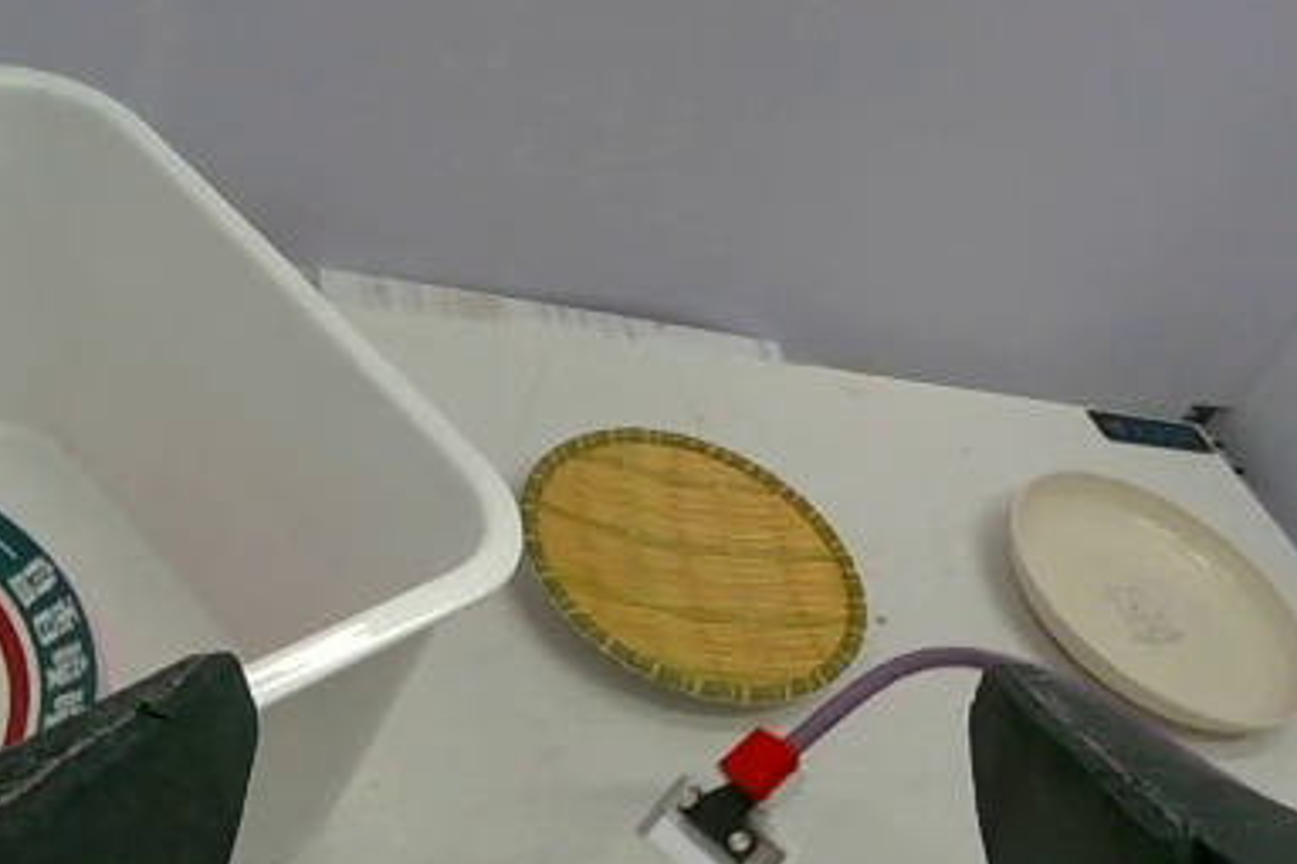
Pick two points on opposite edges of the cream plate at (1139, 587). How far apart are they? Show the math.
Actual size ≈ 19.1 cm
Opposite edges: (1020, 502), (1296, 710)
Size in the image = √((1296 − 1020)² + (710 − 502)²) = 346 px
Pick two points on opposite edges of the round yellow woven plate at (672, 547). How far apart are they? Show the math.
Actual size ≈ 17.6 cm
Opposite edges: (526, 490), (862, 643)
Size in the image = √((862 − 526)² + (643 − 490)²) = 369 px
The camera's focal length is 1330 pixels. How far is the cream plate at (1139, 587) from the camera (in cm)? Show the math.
Distance from the camera = focal length × actual size ÷ size in the image = 1330 × 19.1 ÷ 346 = 73.4 cm
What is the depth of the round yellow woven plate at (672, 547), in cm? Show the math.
Distance from the camera = focal length × actual size ÷ size in the image = 1330 × 17.6 ÷ 369 = 63.4 cm
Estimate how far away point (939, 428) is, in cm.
85.1
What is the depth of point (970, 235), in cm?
85.4
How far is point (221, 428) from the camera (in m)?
0.465
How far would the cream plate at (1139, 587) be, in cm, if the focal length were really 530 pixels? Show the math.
Distance from the camera = focal length × actual size ÷ size in the image = 530 × 19.1 ÷ 346 = 29.3 cm
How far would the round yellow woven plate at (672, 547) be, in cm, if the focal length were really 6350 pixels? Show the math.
Distance from the camera = focal length × actual size ÷ size in the image = 6350 × 17.6 ÷ 369 = 302.9 cm
